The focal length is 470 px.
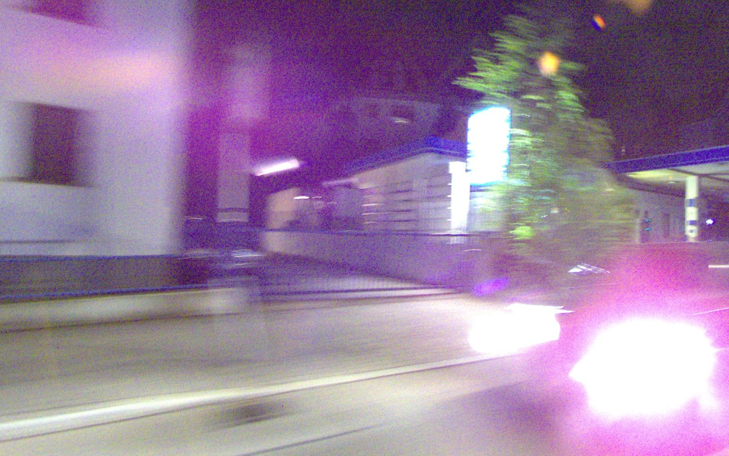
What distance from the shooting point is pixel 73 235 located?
9523 mm

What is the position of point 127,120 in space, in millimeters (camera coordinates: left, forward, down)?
(4741, 9885, -2083)

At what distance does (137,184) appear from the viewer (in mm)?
9969

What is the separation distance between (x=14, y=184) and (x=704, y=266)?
36.2ft

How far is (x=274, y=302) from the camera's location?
8.57m

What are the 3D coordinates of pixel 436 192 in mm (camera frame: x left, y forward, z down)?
(-2105, 13476, -985)

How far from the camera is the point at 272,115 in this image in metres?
37.1

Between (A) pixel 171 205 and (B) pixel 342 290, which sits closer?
(B) pixel 342 290

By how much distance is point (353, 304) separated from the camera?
8542mm

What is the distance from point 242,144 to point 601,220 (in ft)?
87.4

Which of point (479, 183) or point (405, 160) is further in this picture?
point (405, 160)

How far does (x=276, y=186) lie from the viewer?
27.7 meters

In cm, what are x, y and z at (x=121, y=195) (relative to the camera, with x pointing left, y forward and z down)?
(484, 985, -62)

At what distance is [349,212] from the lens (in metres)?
19.5

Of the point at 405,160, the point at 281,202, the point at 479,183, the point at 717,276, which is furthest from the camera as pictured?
the point at 281,202

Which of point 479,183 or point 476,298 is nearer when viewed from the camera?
point 476,298

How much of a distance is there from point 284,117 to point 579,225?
79.8 feet

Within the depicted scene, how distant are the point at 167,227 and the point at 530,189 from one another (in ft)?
25.0

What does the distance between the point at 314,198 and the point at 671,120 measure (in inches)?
1697

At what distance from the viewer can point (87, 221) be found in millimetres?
9619

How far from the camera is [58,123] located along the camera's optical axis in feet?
31.7

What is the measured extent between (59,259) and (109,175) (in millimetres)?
1767

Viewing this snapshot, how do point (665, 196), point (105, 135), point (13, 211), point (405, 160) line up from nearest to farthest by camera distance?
point (13, 211), point (105, 135), point (405, 160), point (665, 196)
